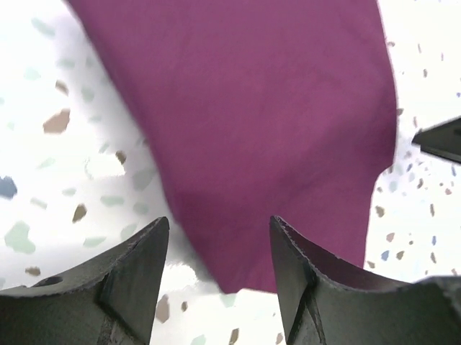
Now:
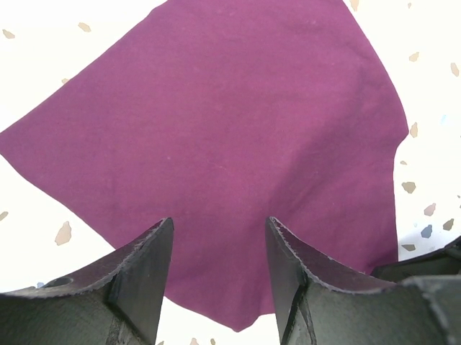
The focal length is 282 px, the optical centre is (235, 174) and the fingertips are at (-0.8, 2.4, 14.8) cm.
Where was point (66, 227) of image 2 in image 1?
[64, 115]
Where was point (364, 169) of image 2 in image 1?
[355, 181]
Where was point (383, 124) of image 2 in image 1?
[380, 145]
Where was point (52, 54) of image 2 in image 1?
out of view
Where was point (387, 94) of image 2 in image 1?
[391, 121]
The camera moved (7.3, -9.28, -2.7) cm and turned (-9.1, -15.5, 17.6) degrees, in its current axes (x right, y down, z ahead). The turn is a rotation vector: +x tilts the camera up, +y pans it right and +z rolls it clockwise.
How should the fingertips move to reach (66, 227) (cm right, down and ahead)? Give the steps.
Match in image 1: (64, 115)
Lens distortion: small
Without the rotation = (64, 115) rotated by (9.1, 15.5, -17.6) degrees = (136, 117)
Disparity in y = 117 - 227 = -110 px
Pixels from centre = 117 - 174 = -57 px
Depth = (focal length · move down - pixels from centre · move ahead) / disparity = (282 · (-9.28) - (-57) · (-2.7)) / (-110) = (-2616.96 - 153.9) / (-110) = -2770.86 / (-110) = 25.2 cm
Right of the camera ≈ -15.3 cm
Down from the camera ≈ 4.8 cm
From the fingertips = (right, down, depth) - fingertips = (-15.3, 4.8, 25.2) - (-0.8, 2.4, 14.8) = (-14.5, 2.4, 10.4) cm
Would the fingertips close on that exact spot? no
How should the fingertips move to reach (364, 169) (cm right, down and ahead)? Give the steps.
Match in image 1: (355, 181)
Lens distortion: small
Without the rotation = (355, 181) rotated by (9.1, 15.5, -17.6) degrees = (450, 76)
Disparity in y = 76 - 169 = -93 px
Pixels from centre = 76 - 174 = -98 px
Depth = (focal length · move down - pixels from centre · move ahead) / disparity = (282 · (-9.28) - (-98) · (-2.7)) / (-93) = (-2616.96 - 264.6) / (-93) = -2881.56 / (-93) = 31.0 cm
Right of the camera ≈ 14.4 cm
Down from the camera ≈ -0.5 cm
From the fingertips = (right, down, depth) - fingertips = (14.4, -0.5, 31.0) - (-0.8, 2.4, 14.8) = (15.2, -2.9, 16.2) cm
Would the fingertips close on that exact spot? no
